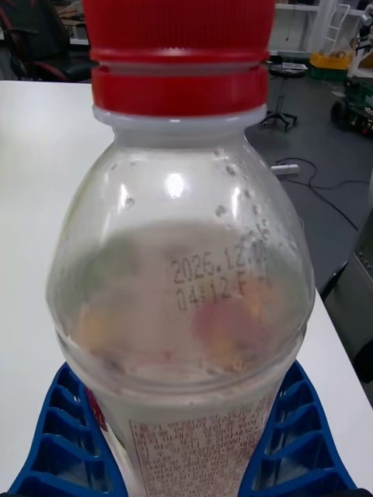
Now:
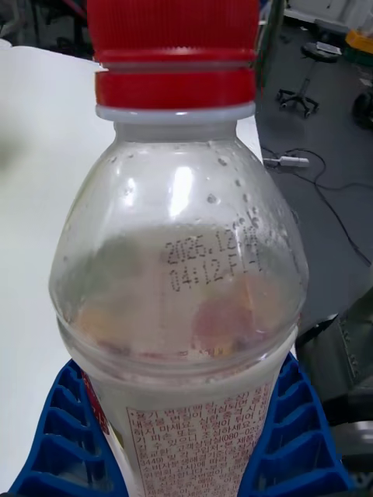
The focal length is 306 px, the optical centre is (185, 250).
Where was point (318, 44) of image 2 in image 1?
[284, 64]
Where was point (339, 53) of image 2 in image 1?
[306, 68]
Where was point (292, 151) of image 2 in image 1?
[281, 161]
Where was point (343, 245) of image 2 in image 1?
[352, 237]
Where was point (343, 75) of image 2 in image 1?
[314, 91]
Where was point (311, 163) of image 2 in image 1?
[302, 168]
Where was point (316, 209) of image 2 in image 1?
[316, 208]
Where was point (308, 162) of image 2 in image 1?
[298, 168]
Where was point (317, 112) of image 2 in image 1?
[297, 125]
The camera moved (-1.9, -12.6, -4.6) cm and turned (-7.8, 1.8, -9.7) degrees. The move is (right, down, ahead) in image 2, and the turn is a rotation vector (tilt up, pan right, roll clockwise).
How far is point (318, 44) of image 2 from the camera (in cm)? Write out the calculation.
Match in image 1: (284, 64)
Lens distortion: small
With the camera's turn undone = (284, 64) rotated by (7.8, -1.8, 9.7) degrees = (318, 26)
Disparity in y = 26 - 44 = -18 px
Pixels from centre = 26 - 250 = -224 px
Depth = (focal length * move down - pixels from centre * move ahead) / disparity = (306 * (-12.6) - (-224) * (-4.6)) / (-18) = (-3855.6 - 1030.4) / (-18) = -4886 / (-18) = 271.4 cm
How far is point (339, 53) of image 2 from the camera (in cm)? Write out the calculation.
Match in image 1: (306, 68)
Lens distortion: small
With the camera's turn undone = (306, 68) rotated by (7.8, -1.8, 9.7) degrees = (340, 35)
Disparity in y = 35 - 53 = -18 px
Pixels from centre = 35 - 250 = -215 px
Depth = (focal length * move down - pixels from centre * move ahead) / disparity = (306 * (-12.6) - (-215) * (-4.6)) / (-18) = (-3855.6 - 989) / (-18) = -4844.6 / (-18) = 269.1 cm
